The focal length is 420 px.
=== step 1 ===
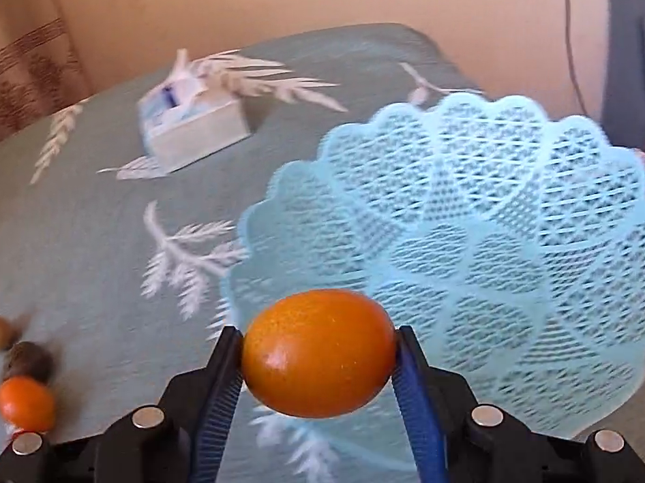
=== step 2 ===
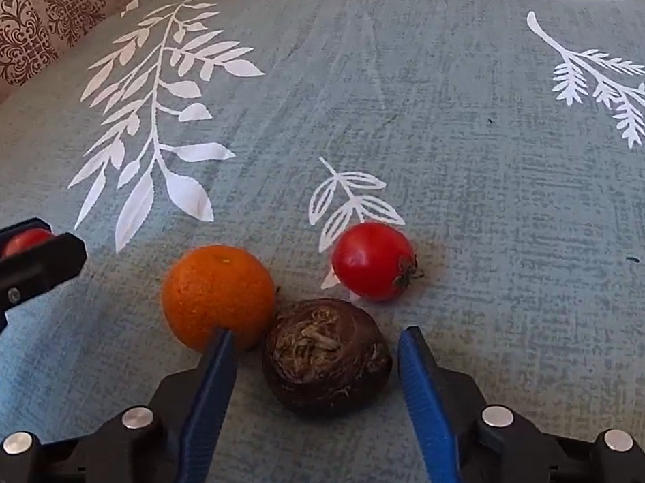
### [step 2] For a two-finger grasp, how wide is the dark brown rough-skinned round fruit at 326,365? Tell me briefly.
3.9 centimetres

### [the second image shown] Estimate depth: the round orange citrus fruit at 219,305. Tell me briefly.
Its depth is about 12.5 centimetres.

